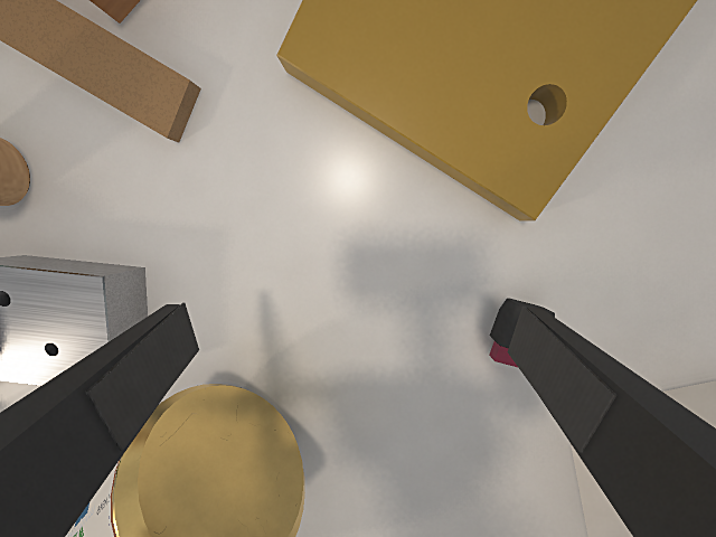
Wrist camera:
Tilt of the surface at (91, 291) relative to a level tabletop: 0 deg
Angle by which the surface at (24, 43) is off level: 0 deg
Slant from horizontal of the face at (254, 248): 0 deg
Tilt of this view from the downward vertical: 11 deg
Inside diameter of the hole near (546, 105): 0.6 inches
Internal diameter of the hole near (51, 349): 0.3 inches
